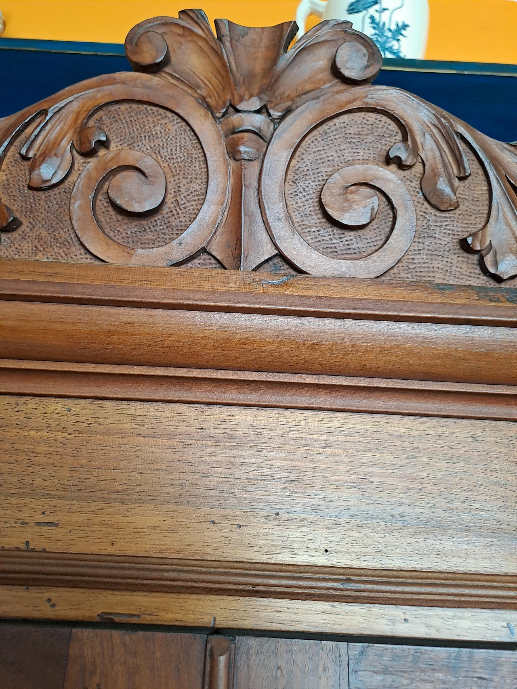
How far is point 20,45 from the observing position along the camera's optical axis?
0.69 meters

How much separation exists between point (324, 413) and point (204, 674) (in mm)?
210

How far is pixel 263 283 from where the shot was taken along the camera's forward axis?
42cm

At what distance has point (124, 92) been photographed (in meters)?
0.47

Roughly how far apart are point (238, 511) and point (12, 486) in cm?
18

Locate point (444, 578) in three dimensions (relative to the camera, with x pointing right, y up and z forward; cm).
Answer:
(14, -18, 40)

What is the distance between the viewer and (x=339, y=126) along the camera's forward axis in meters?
0.48

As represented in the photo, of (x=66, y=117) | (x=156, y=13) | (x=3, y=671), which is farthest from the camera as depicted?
(x=156, y=13)

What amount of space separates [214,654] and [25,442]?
0.22m

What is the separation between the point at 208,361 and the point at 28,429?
0.52 feet

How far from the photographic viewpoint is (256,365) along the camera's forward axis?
426 millimetres

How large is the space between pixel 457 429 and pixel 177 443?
0.77ft

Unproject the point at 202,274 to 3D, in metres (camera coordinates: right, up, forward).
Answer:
(-0.05, 0.06, 0.43)

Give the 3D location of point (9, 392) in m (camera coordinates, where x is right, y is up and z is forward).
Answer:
(-0.21, -0.04, 0.44)

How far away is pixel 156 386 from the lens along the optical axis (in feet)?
1.44

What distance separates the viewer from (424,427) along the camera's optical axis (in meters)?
0.45

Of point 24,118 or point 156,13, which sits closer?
point 24,118

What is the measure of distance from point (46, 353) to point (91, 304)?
0.05 meters

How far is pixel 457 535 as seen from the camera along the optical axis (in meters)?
0.42

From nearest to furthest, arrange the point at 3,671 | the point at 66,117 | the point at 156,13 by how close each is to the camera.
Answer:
the point at 3,671, the point at 66,117, the point at 156,13

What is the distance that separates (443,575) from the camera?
40 centimetres

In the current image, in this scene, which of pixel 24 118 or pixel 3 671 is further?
pixel 24 118
